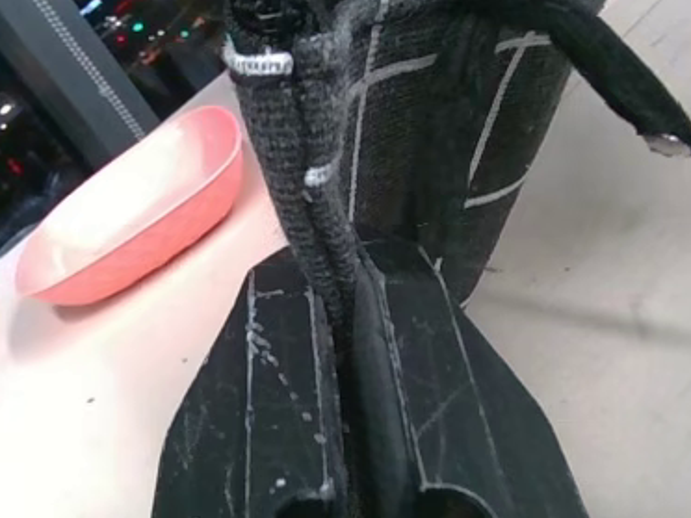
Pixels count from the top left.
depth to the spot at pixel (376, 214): 4.5 in
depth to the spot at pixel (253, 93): 2.6 in
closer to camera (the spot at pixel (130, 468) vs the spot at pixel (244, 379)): The spot at pixel (244, 379)
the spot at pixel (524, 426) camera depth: 2.5 in
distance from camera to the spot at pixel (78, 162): 33.8 in
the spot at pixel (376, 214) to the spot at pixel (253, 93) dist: 2.0 in
